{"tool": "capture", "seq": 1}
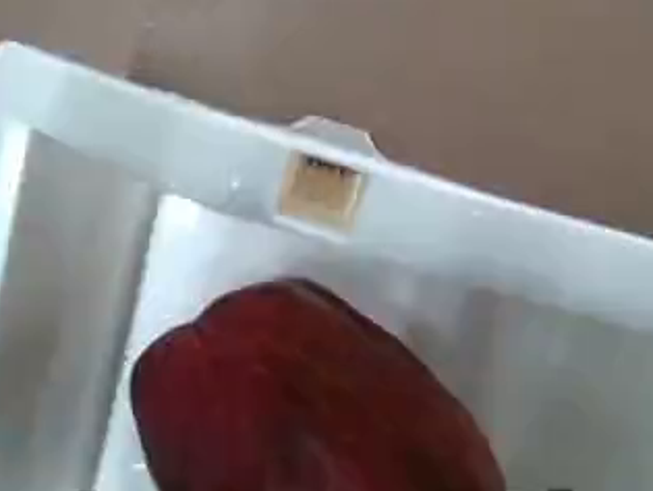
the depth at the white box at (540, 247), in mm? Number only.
98
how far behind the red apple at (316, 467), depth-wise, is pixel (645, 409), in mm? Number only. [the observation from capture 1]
74
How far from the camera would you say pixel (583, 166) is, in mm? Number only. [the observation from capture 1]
205
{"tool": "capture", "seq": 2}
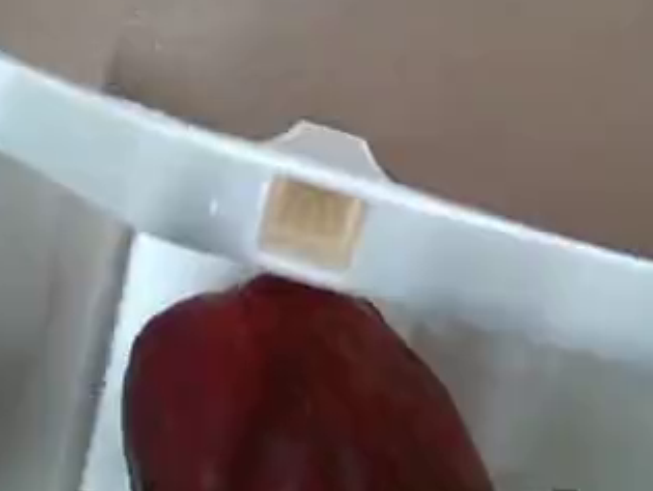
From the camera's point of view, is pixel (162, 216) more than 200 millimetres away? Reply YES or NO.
NO
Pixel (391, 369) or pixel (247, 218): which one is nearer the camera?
pixel (247, 218)
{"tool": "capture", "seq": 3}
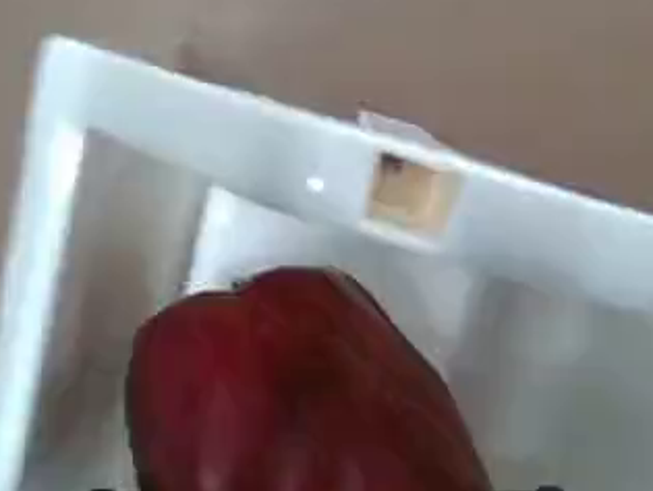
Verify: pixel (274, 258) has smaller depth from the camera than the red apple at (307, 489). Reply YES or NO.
NO
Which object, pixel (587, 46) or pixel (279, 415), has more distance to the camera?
pixel (587, 46)
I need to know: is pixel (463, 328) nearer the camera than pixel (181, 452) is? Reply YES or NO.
NO
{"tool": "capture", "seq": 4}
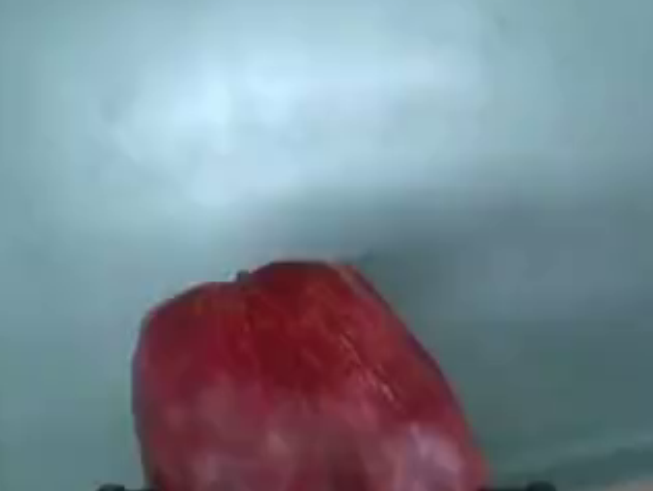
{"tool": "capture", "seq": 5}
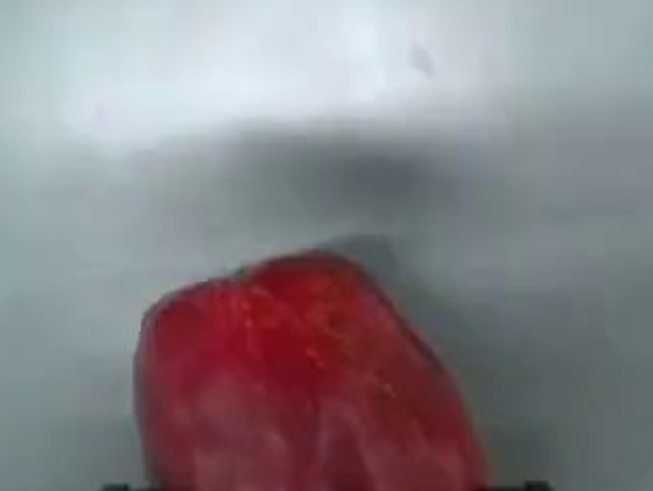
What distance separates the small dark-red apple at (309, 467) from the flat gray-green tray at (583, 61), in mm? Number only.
133
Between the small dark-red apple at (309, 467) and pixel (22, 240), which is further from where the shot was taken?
pixel (22, 240)
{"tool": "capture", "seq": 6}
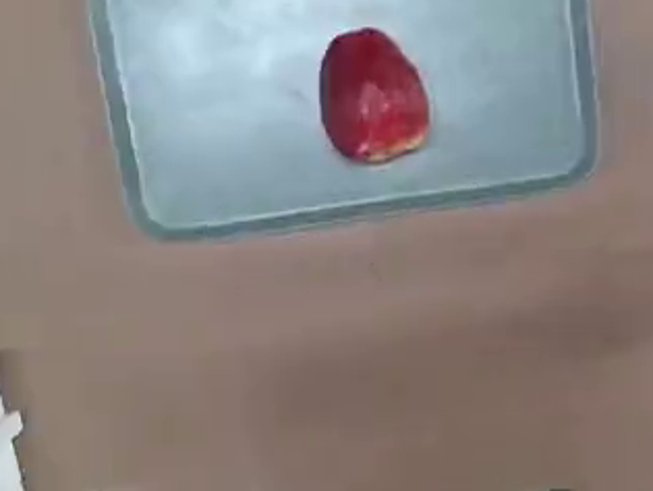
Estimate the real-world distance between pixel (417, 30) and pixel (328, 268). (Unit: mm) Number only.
186
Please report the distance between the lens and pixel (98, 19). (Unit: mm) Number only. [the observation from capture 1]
202
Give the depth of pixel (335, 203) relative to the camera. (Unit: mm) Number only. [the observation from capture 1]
98
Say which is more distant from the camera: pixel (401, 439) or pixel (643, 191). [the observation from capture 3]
pixel (643, 191)
